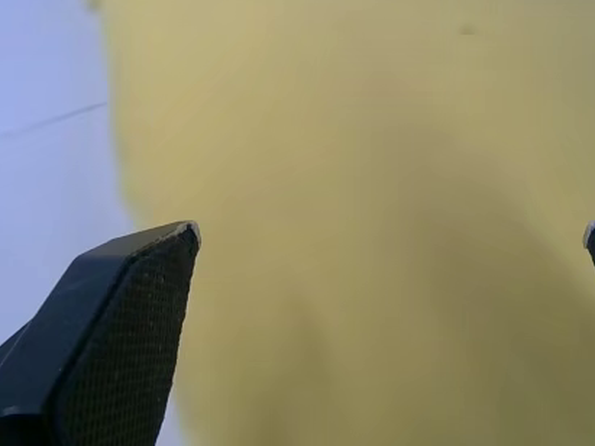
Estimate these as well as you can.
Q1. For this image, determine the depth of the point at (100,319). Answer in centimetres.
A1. 6.7 centimetres

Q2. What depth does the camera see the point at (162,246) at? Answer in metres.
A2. 0.087 metres

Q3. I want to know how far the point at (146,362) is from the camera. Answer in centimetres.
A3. 8.0 centimetres

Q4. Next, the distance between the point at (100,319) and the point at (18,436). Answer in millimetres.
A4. 14 millimetres

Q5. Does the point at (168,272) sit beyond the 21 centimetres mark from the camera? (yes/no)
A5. No

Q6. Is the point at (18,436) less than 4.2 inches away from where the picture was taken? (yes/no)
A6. Yes

